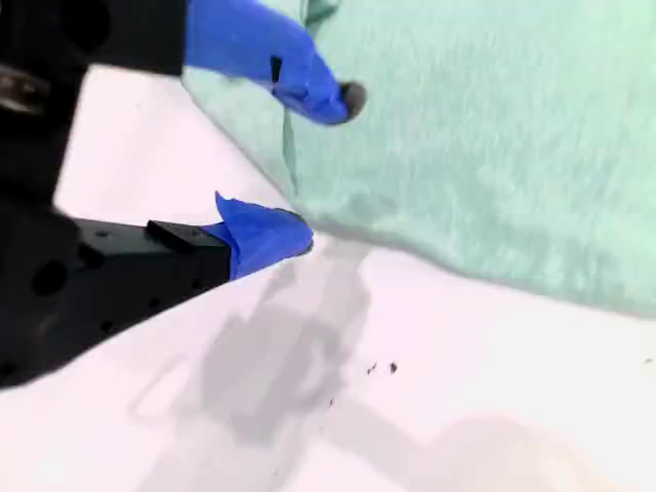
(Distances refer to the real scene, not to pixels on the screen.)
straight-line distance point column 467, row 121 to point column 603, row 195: 5.5 centimeters
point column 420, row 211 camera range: 16.2 centimeters
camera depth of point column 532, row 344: 13.7 centimeters
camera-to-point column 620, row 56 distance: 15.6 centimeters
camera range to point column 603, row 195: 14.3 centimeters
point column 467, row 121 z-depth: 16.8 centimeters
